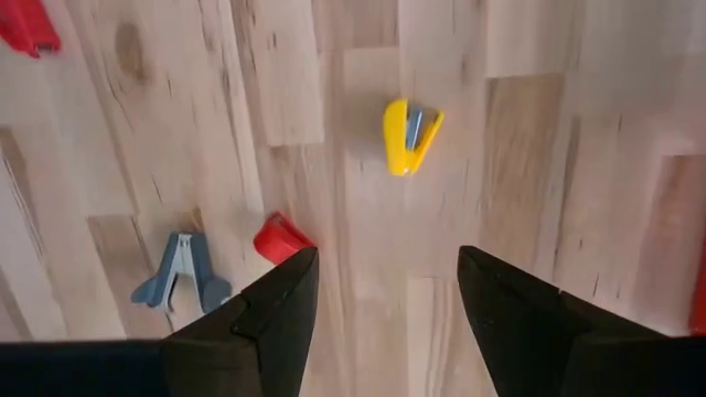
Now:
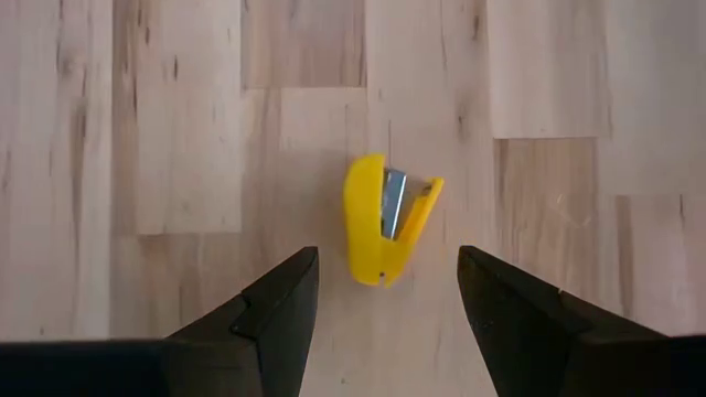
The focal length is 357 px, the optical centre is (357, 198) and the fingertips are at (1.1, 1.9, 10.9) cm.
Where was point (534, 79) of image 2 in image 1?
[522, 30]
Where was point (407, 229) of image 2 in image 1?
[422, 145]
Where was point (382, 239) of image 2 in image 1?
[406, 152]
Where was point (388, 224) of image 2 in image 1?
[410, 142]
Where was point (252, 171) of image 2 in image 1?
[328, 106]
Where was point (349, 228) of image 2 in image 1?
[386, 145]
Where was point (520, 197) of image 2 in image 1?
[501, 119]
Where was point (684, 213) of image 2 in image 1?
[621, 126]
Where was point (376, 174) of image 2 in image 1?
[402, 113]
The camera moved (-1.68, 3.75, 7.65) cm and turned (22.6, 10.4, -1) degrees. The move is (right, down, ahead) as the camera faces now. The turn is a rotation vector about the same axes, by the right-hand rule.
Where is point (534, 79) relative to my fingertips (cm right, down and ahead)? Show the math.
Same point in image 1: (522, 30)
Lens distortion: small
Without the rotation = (522, 30) rotated by (-22.6, -10.4, 1) degrees = (439, 189)
Shift in y = 189 - 79 = 110 px
Pixels from centre = 189 - 198 = -9 px
Depth = (focal length * move down - pixels from centre * move ahead) / shift = (357 * 3.75 - (-9) * 7.65) / 110 = (1338.75 - (-68.85)) / 110 = 1407.6 / 110 = 12.8 cm
Right of the camera = (x - centre x) * depth / focal length = (534 - 357) * 12.8 / 357 = 6.3 cm
Down from the camera = (y - centre y) * depth / focal length = (79 - 198) * 12.8 / 357 = -4.3 cm
From the fingertips = (right, down, depth) - fingertips = (6.3, -4.3, 12.8) - (1.1, 1.9, 10.9) = (5.2, -6.2, 1.9) cm
If I closed now, would that point be between the fingertips? no
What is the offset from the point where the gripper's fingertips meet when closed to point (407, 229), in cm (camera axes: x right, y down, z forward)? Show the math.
Same point in image 1: (422, 145)
Lens distortion: small
Without the rotation = (422, 145) rotated by (-22.6, -10.4, 1) degrees = (356, 289)
Shift in y = 289 - 229 = 60 px
Pixels from centre = 289 - 198 = 91 px
Depth = (focal length * move down - pixels from centre * move ahead) / shift = (357 * 3.75 - 91 * 7.65) / 60 = (1338.75 - 696.15) / 60 = 642.6 / 60 = 10.7 cm
Right of the camera = (x - centre x) * depth / focal length = (407 - 357) * 10.7 / 357 = 1.5 cm
Down from the camera = (y - centre y) * depth / focal length = (229 - 198) * 10.7 / 357 = 0.9 cm
From the fingertips = (right, down, depth) - fingertips = (1.5, 0.9, 10.7) - (1.1, 1.9, 10.9) = (0.4, -1.0, -0.2) cm
If I closed now, would that point be between the fingertips? yes
